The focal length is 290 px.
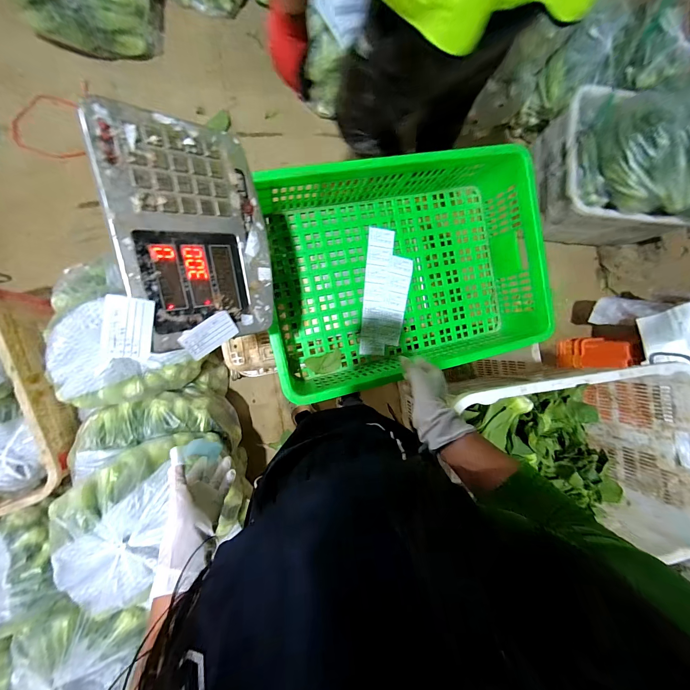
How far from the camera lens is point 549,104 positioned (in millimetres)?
1234

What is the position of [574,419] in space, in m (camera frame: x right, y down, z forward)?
(0.689, 0.222, 0.881)

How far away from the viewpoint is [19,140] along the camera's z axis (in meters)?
1.141

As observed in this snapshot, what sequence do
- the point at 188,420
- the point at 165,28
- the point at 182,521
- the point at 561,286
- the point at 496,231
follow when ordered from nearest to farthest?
1. the point at 182,521
2. the point at 496,231
3. the point at 188,420
4. the point at 165,28
5. the point at 561,286

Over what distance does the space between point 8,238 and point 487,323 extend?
179.2cm

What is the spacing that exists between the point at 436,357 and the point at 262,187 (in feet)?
1.508

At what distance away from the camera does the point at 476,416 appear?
749 millimetres

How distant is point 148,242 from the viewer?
0.304m

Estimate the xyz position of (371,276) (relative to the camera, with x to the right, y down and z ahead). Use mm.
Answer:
(63, -159, 685)

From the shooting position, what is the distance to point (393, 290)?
696 millimetres

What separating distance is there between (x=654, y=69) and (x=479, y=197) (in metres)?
1.178

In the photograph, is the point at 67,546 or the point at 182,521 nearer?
the point at 182,521

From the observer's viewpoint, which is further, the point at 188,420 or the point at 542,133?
the point at 542,133

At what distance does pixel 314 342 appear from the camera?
0.666 metres

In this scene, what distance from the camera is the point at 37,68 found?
113.6 cm

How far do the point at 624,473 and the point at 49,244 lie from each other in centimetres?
233.0

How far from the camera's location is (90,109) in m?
0.268

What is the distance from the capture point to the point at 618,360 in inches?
47.63

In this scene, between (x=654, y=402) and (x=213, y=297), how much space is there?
3.708 ft

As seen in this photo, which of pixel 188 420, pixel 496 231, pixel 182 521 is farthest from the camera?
pixel 188 420

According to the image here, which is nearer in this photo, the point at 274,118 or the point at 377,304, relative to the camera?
the point at 377,304

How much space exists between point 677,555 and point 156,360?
4.764ft

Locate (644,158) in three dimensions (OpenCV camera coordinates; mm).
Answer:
(962, -597, 941)
